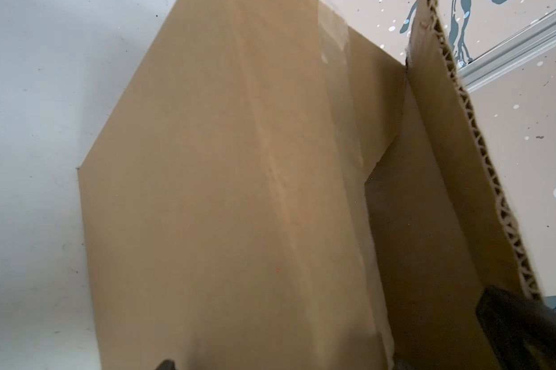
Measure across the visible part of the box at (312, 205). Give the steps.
Actual size ≈ 20.8 cm
Endpoints: (82, 211), (506, 201)
Apparent size = √((506 - 82)² + (211 - 201)²) = 424 px
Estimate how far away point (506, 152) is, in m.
0.580
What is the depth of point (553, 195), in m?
0.518
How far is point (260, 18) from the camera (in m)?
0.084
